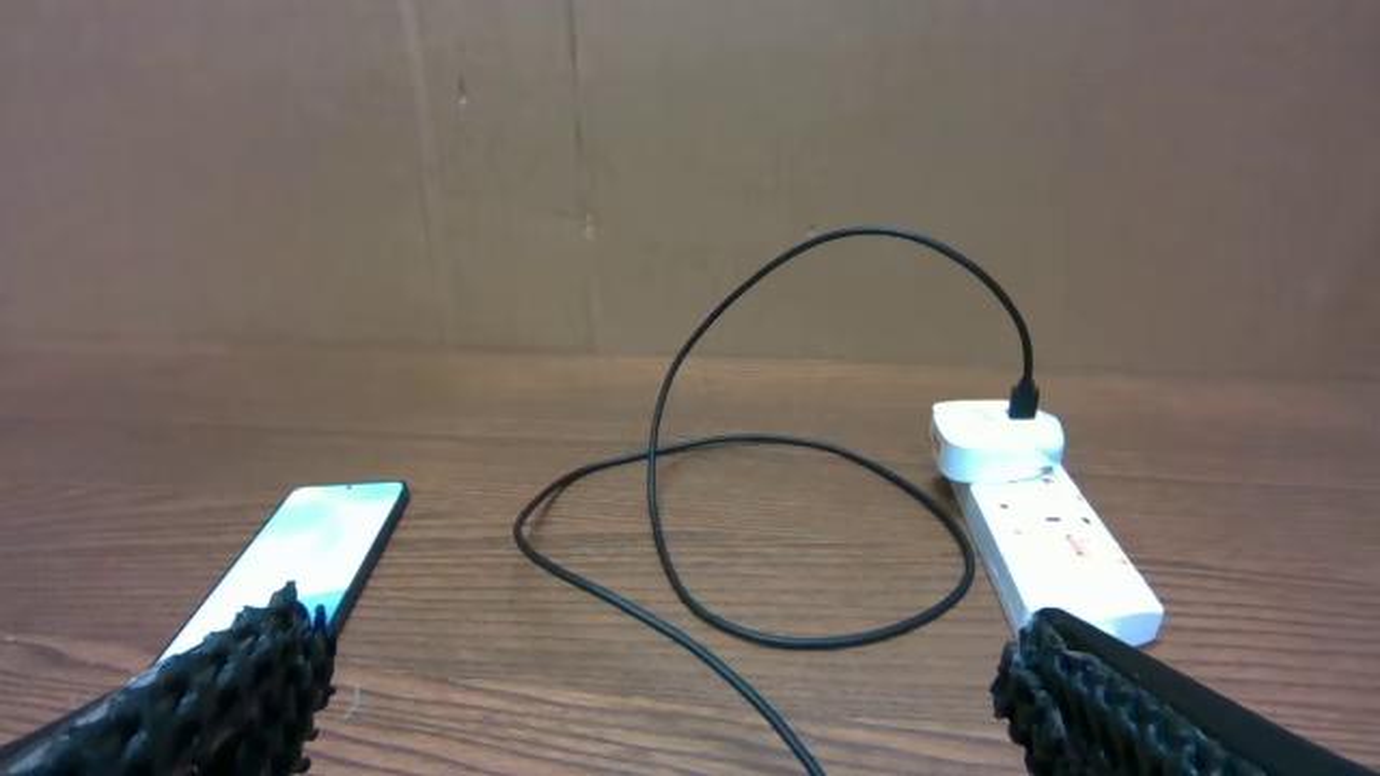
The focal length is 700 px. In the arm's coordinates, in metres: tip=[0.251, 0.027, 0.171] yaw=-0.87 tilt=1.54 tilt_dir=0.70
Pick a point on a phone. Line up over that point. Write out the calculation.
Phone: pixel (318, 542)
Going straight down, the gripper lands: below the image
Offset right in the image ≈ -0.210 m
Offset up in the image ≈ 0.243 m
Image right, in the arm's axes = (cos(yaw), sin(yaw)) = (cos(-0.87), sin(-0.87)) = (0.645, -0.764)
Image up, in the arm's axes = (-sin(yaw), cos(yaw)) = (0.764, 0.645)
Move = offset right × image right + offset up × image up = -0.210 × (0.645, -0.764) + 0.243 × (0.764, 0.645) = (0.050, 0.317) m
Target = tip + move = (0.251, 0.027) + (0.050, 0.317) = (0.301, 0.344) m
Length of the move = √(0.050² + 0.317²) = 0.321 m
Lined up before the move (within 0.02 m)? 0.321 ≥ 0.02, so no
